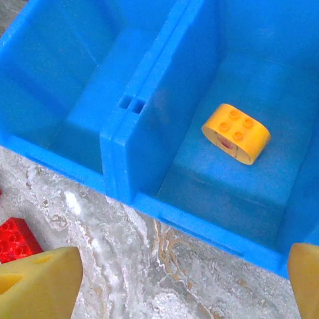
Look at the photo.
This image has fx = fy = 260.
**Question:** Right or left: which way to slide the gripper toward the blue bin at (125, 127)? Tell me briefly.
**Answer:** Left, no doubt.

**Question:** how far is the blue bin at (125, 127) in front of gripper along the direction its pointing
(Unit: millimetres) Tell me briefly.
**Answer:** I'd say 107 millimeters.

